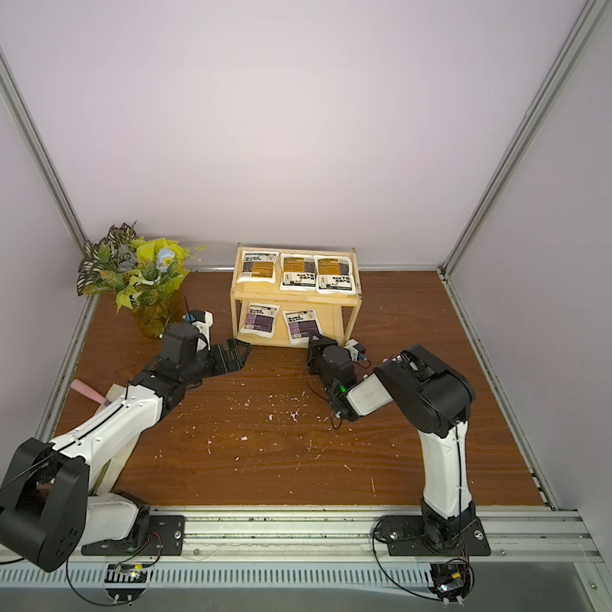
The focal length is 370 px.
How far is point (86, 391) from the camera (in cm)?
94.2
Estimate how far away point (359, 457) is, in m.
0.86
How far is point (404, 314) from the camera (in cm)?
112.7
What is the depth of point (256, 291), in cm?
90.1
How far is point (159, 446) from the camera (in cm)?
87.5
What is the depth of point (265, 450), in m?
0.86
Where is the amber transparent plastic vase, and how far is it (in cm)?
(155, 312), 107.9 cm
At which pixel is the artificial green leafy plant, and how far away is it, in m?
(129, 266), 1.007 m
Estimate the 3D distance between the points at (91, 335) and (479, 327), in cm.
118.2
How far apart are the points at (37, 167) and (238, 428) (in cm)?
84.0
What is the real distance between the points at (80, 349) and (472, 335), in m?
1.17
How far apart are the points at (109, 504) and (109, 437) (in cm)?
16.6
